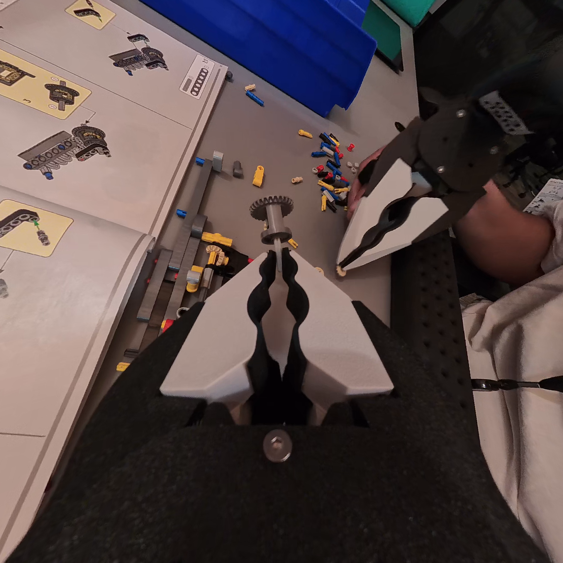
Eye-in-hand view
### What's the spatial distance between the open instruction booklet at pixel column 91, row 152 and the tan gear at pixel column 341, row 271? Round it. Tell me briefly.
~0.23 meters

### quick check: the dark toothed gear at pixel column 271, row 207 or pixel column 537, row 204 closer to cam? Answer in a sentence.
It's the dark toothed gear at pixel column 271, row 207.

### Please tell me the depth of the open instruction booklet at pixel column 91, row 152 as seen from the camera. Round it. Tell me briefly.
Looks like 0.18 meters.

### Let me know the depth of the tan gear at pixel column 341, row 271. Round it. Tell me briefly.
Roughly 0.23 meters from the viewpoint.

